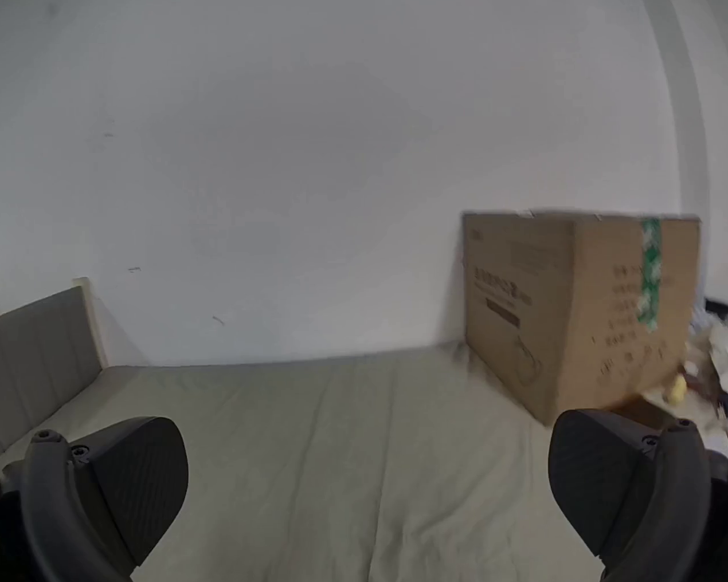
Q: Between the spot at (267, 270) and the spot at (641, 294), what's closest to the camera?
A: The spot at (641, 294).
Q: Camera-to-spot at (178, 305) range? Roughly is fine.
A: 111 cm.
Q: Please report the distance between the lens and the spot at (541, 86). Roughly is fine.
A: 103 cm.
Q: distance camera the spot at (270, 302)
Roughly is fine.
A: 114 cm.
Q: For this image, is the spot at (473, 309) less than 84 cm away from the camera?
A: No.
Q: How far into the scene is the spot at (277, 14), counting from the camera? Roughly is fine.
A: 89 cm.
